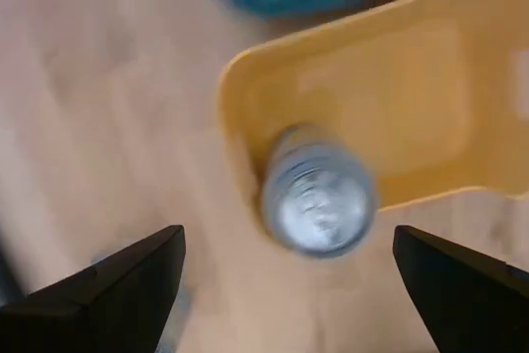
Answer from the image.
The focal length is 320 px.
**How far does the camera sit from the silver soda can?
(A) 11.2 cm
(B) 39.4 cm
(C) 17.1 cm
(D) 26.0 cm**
(C) 17.1 cm

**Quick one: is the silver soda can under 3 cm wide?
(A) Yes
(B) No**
(B) No

